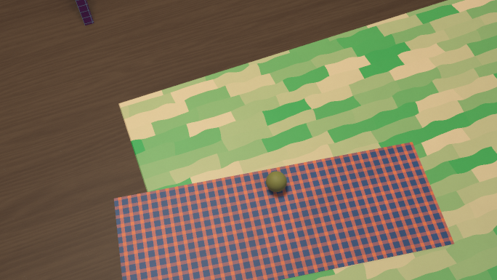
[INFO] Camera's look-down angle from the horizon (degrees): 62
